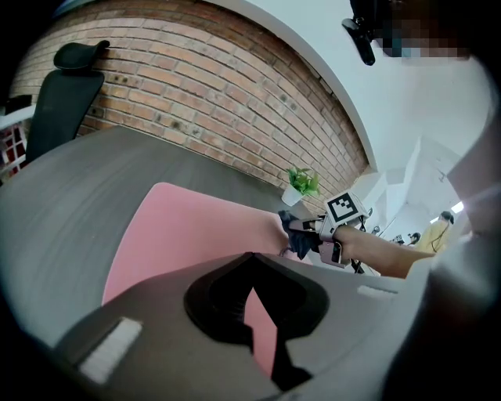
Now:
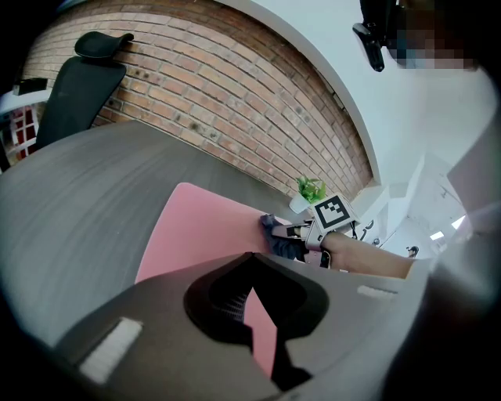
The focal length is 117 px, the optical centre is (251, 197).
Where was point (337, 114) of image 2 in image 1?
[325, 100]
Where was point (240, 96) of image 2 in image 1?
[220, 89]
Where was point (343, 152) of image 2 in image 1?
[335, 139]
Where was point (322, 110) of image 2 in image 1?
[309, 97]
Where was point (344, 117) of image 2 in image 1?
[334, 103]
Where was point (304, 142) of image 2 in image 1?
[293, 132]
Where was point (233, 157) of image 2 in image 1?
[219, 153]
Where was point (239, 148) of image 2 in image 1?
[224, 142]
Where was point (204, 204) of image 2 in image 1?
[182, 202]
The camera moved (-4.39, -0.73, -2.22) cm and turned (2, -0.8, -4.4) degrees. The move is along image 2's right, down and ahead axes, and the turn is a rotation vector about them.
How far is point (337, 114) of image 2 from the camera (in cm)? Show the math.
Match in image 1: (325, 100)
Lens distortion: too large to triangulate
Depth by eye ~ 53.3 cm
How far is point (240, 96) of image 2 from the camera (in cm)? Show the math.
Match in image 1: (220, 89)
Lens distortion: too large to triangulate
Depth by eye ~ 43.2 cm
